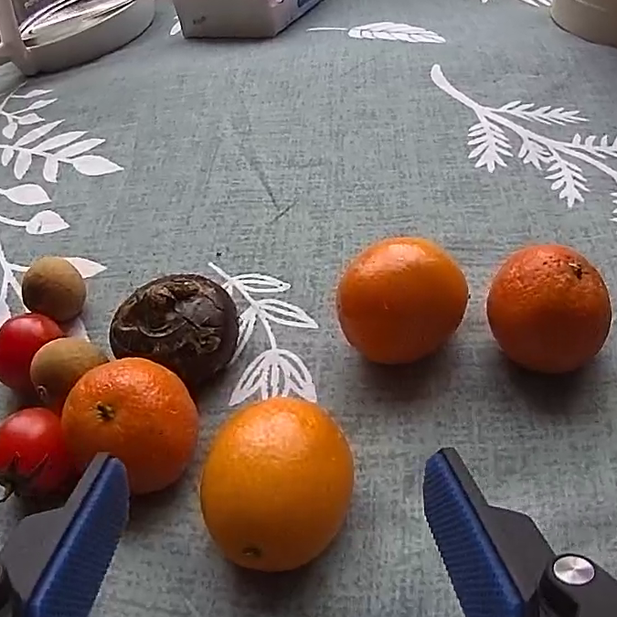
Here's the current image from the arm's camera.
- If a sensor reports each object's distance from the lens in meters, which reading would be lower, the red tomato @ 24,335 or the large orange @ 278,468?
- The large orange.
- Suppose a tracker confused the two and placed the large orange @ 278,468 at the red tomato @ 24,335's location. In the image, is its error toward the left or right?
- Left.
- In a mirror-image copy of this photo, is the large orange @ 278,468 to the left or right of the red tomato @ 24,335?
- Left.
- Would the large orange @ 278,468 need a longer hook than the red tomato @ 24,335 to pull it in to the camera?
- No.
